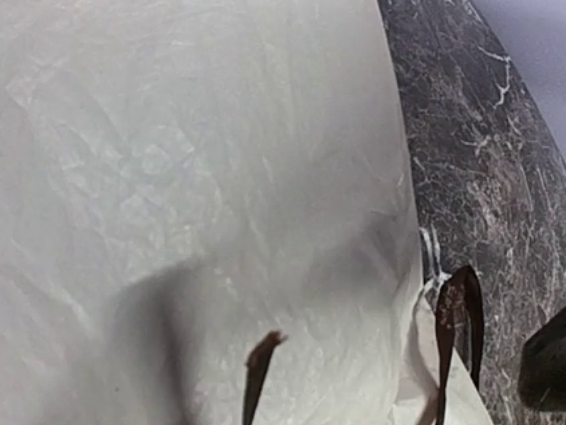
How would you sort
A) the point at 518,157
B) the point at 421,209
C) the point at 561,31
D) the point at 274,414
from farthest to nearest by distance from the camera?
the point at 561,31
the point at 518,157
the point at 421,209
the point at 274,414

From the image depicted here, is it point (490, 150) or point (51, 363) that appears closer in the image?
point (51, 363)

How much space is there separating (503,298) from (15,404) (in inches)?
10.05

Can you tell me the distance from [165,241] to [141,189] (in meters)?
0.011

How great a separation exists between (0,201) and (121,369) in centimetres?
3.7

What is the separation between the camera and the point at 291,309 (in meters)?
0.105

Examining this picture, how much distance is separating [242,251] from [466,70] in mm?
317

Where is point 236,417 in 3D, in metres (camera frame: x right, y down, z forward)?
(-0.009, 0.043, 0.090)

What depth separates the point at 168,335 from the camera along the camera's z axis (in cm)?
8.3

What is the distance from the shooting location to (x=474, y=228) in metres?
0.247

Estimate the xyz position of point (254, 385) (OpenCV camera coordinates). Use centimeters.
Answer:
(-0.6, 3.7, 9.5)

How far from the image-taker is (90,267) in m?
0.076

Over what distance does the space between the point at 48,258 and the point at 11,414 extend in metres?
0.028

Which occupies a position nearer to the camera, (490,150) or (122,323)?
(122,323)

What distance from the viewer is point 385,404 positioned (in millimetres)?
113

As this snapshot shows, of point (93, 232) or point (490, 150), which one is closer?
point (93, 232)

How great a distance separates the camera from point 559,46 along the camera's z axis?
19.56 inches

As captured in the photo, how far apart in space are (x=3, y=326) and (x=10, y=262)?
0.036 ft

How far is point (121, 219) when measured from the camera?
3.25 inches

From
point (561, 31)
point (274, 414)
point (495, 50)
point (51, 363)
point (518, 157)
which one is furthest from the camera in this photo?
point (561, 31)

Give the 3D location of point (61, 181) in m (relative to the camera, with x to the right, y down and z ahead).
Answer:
(-0.040, -0.006, 0.077)

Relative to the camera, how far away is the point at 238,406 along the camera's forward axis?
9.1 cm

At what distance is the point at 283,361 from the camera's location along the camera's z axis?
10.1cm
